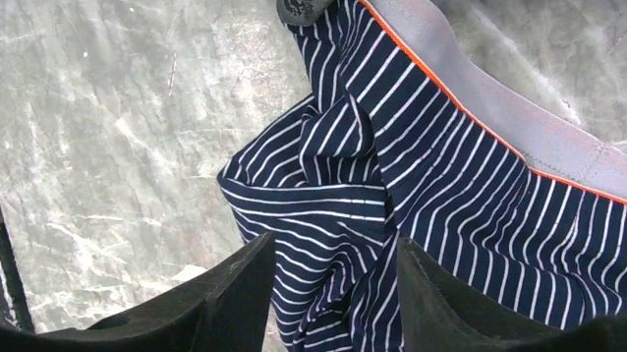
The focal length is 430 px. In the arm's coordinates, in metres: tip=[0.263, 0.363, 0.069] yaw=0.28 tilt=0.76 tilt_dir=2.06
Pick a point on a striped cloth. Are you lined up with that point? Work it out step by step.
Striped cloth: pixel (374, 167)
Going straight down, the gripper lands at: (351, 227)
Error right in the image ≈ 0.009 m
Error up in the image ≈ 0.025 m
Image right, in the arm's axes = (cos(yaw), sin(yaw)) = (cos(0.28), sin(0.28)) = (0.961, 0.276)
Image up, in the arm's axes = (-sin(yaw), cos(yaw)) = (-0.276, 0.961)
Move = error right × image right + error up × image up = 0.009 × (0.961, 0.276) + 0.025 × (-0.276, 0.961) = (0.002, 0.027) m
Target = tip + move = (0.263, 0.363) + (0.002, 0.027) = (0.265, 0.390) m
Length of the move = √(0.002² + 0.027²) = 0.027 m
Lined up (within 0.02 m)? 0.027 ≥ 0.02, so no
